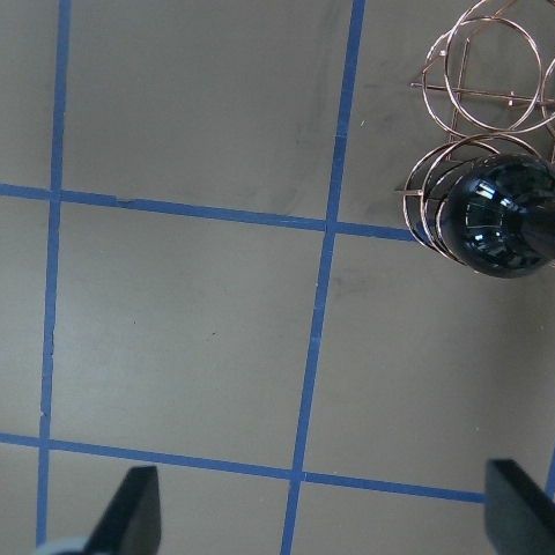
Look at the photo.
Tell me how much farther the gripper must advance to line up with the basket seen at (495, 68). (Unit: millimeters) Approx. 300 mm.
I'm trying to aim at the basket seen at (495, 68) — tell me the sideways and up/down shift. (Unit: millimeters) 166 mm right, 204 mm up.
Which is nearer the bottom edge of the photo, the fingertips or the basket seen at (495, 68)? The fingertips.
